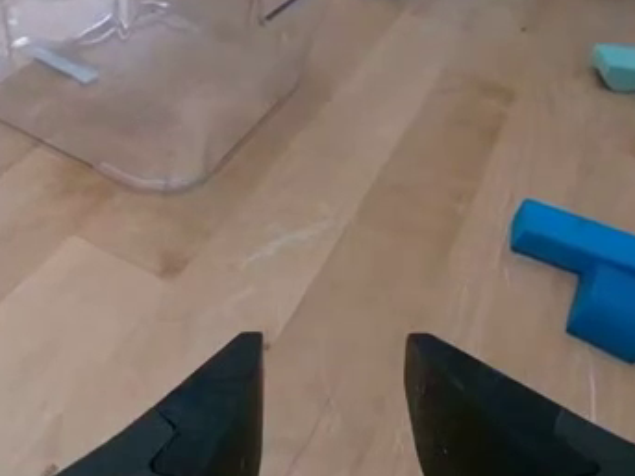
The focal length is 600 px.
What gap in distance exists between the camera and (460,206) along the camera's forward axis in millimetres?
300

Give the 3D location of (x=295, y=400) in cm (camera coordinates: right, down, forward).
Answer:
(-0.8, 5.7, 20.8)

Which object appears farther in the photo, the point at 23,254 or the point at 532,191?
the point at 532,191

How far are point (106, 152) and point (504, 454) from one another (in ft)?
0.80

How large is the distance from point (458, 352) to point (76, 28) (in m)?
0.32

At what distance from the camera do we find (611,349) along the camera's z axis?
9.95 inches

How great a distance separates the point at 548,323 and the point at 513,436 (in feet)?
0.68

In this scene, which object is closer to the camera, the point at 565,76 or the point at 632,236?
the point at 632,236

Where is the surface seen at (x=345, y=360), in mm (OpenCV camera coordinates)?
(10, 46, 224)

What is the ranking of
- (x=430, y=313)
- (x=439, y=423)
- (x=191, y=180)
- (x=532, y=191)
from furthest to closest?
(x=532, y=191) > (x=191, y=180) > (x=430, y=313) > (x=439, y=423)

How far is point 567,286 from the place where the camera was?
0.910 feet

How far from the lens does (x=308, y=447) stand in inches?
7.78

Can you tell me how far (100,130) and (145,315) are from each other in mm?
110

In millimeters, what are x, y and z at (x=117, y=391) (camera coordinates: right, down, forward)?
(-67, 52, 195)

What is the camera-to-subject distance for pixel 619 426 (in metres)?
0.23

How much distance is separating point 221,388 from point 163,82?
0.27m

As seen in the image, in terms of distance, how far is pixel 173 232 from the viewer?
0.25 meters

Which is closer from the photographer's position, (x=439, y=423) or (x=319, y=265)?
(x=439, y=423)

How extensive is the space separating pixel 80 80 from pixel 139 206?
0.10 metres

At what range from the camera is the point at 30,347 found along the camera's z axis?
0.20 meters

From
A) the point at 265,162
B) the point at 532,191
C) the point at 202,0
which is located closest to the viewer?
the point at 202,0

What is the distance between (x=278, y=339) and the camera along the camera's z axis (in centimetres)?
22.5

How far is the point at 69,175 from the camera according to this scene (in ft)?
0.85
